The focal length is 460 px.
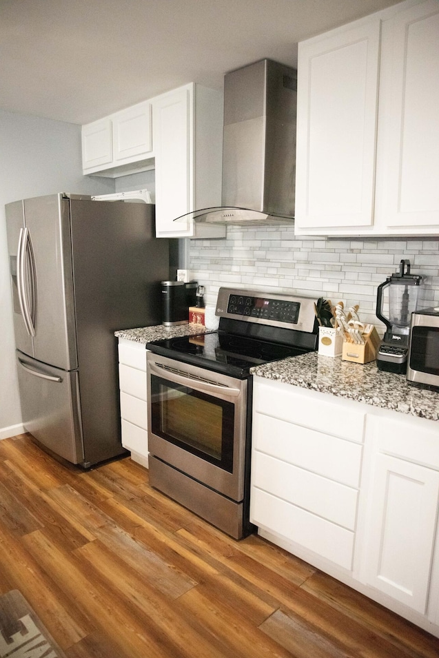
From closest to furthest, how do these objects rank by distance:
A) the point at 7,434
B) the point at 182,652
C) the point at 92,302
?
1. the point at 182,652
2. the point at 92,302
3. the point at 7,434

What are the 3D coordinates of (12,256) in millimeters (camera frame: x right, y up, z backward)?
(-1438, 502, -3200)

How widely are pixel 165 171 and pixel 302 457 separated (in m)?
1.92

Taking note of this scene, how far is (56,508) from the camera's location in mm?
2598

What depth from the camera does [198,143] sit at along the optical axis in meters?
2.74

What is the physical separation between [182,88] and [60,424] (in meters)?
2.20

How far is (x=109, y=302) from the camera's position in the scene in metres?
2.94

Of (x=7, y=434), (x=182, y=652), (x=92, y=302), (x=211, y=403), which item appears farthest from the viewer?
(x=7, y=434)

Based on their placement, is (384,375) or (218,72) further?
(218,72)

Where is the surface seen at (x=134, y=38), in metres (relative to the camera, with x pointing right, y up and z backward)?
(-0.39, 1.32, -2.10)

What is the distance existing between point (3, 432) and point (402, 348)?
2937 mm

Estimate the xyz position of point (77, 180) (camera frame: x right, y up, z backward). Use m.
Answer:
(-1.11, 1.17, -3.62)

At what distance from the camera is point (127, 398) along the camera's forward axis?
2974 mm

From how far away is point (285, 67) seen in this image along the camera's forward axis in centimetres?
241

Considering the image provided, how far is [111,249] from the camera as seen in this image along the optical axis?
2.90 m

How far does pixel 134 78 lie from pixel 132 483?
2.37 meters

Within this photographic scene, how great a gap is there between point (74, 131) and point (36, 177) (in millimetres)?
471

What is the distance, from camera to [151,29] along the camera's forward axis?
2.01 meters

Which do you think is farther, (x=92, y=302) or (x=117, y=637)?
(x=92, y=302)

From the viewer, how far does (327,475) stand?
6.25 ft

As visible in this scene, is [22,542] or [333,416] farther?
[22,542]

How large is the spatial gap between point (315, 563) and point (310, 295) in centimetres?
136

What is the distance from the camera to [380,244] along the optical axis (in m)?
2.28
